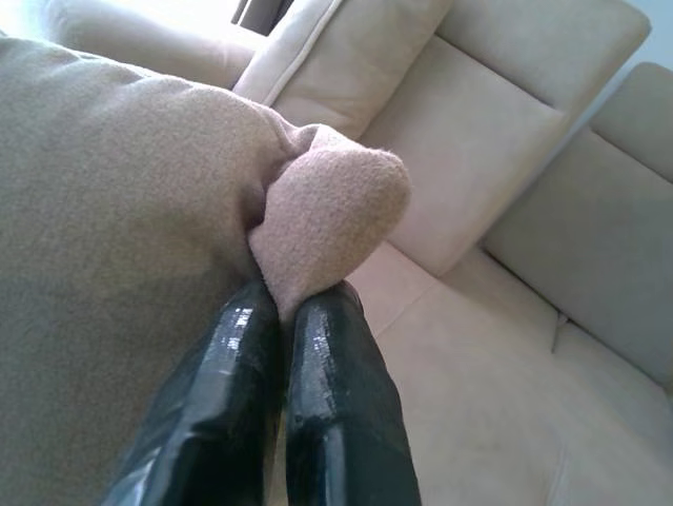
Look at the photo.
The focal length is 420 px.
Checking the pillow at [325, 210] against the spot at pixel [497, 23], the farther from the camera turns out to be the spot at pixel [497, 23].
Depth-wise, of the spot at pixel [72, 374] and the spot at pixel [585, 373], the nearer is the spot at pixel [72, 374].
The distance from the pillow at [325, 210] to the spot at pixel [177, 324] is 5 cm.
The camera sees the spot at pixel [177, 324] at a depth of 10 cm.
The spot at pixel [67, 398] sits 9 cm from the camera.
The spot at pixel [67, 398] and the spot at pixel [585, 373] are 103 cm apart.
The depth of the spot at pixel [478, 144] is 85 cm.
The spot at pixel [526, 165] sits 85 cm from the camera.
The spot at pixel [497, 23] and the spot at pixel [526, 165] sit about 30 cm from each other.
